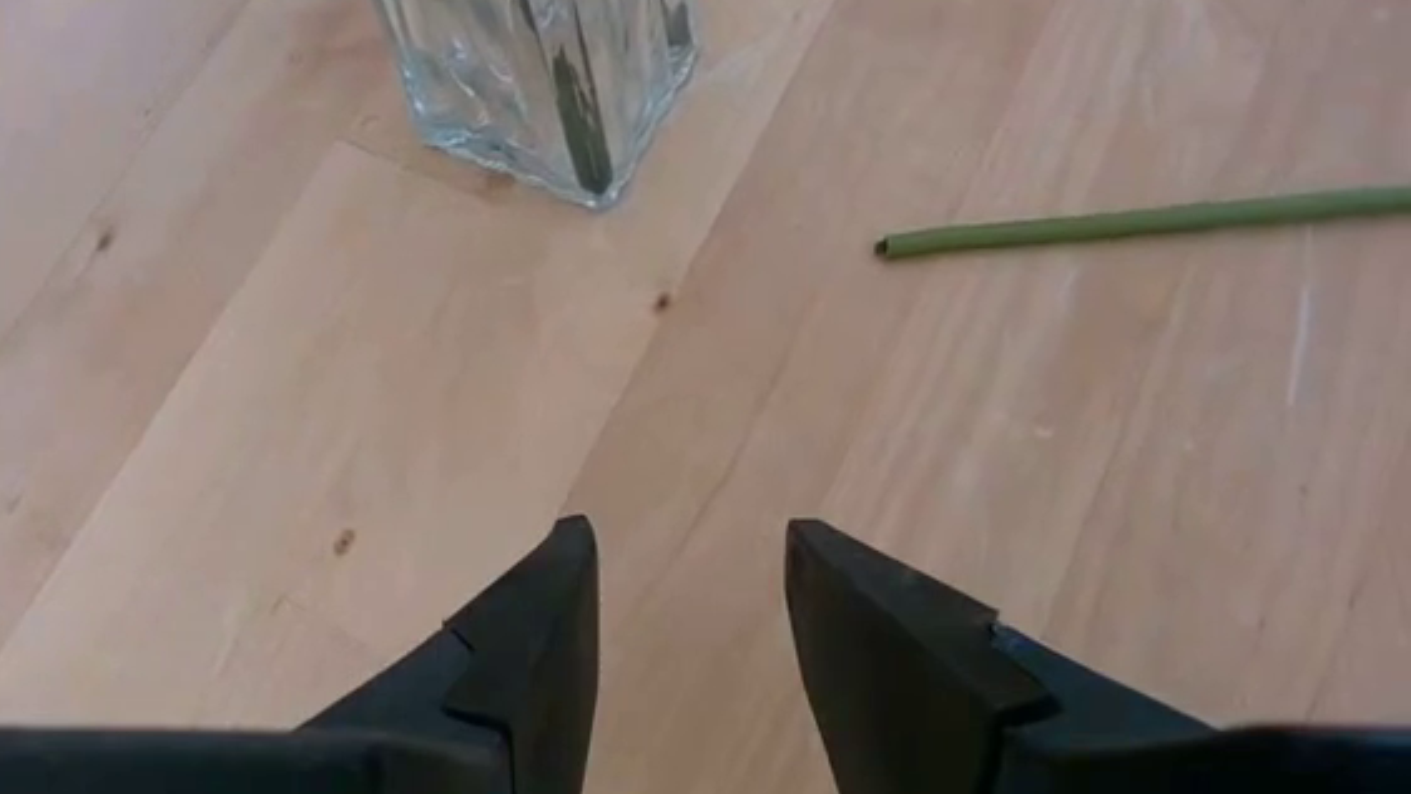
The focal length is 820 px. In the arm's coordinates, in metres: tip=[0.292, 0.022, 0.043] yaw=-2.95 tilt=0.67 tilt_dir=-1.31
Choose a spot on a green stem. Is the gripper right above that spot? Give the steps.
Green stem: at (1374, 202)
Going straight down, the gripper lands at: (683, 606)
Offset right in the image ≈ 0.138 m
Offset up in the image ≈ 0.075 m
Image right, in the arm's axes = (cos(yaw), sin(yaw)) = (cos(-2.95), sin(-2.95)) = (-0.982, -0.190)
Image up, in the arm's axes = (-sin(yaw), cos(yaw)) = (0.190, -0.982)
Move = offset right × image right + offset up × image up = 0.138 × (-0.982, -0.190) + 0.075 × (0.190, -0.982) = (-0.121, -0.100) m
Target = tip + move = (0.292, 0.022) + (-0.121, -0.100) = (0.171, -0.078) m
Distance to move = √((-0.121)² + (-0.100)²) = 0.157 m
Lined up (within 0.02 m)? 0.157 ≥ 0.02, so no
